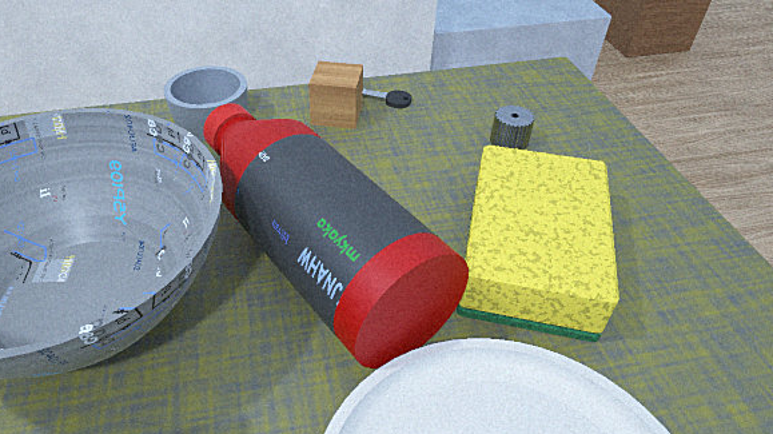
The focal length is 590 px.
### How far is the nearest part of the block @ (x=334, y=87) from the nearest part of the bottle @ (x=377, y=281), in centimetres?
5.3

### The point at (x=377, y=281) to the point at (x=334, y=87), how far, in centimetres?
19.3

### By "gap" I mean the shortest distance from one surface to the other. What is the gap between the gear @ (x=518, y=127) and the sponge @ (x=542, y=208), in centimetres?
3.9

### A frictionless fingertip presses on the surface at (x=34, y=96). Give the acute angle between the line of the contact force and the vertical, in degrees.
90

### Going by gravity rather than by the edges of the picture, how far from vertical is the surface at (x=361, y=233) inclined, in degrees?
75

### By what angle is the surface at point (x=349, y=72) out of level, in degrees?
0

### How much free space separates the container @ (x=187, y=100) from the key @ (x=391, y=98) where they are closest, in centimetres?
8.0

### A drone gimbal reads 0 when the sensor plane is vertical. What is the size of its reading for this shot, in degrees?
42

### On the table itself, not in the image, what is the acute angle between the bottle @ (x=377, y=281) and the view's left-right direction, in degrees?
52

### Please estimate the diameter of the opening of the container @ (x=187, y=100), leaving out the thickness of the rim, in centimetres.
4.5

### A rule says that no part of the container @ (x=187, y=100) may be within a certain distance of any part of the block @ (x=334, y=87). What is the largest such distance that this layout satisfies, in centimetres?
4.1

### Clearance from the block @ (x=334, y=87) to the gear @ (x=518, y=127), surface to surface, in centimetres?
9.0

